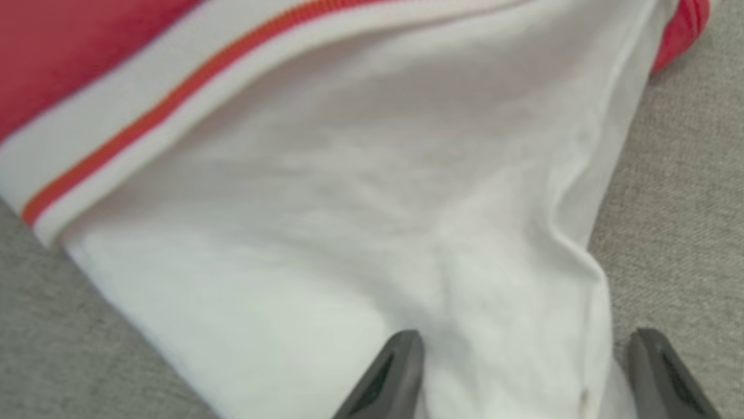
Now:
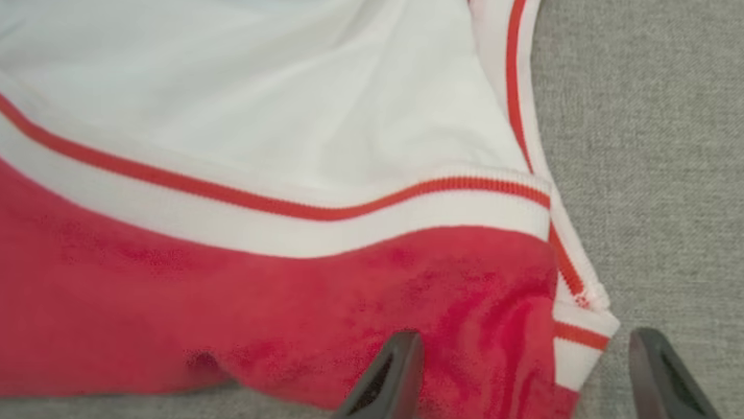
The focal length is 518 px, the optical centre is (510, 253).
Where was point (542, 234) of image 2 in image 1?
moved
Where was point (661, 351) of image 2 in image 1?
on the gripper
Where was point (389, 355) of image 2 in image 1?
on the gripper
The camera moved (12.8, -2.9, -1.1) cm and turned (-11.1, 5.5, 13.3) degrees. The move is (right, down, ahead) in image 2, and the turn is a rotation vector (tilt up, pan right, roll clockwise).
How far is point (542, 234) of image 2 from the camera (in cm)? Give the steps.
Same point in image 1: it moved, so can't triangulate
Depth ≈ 10.5 cm
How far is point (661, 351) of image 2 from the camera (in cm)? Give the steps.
Same point in image 1: it moves with the camera, so can't triangulate
Depth ≈ 9.5 cm
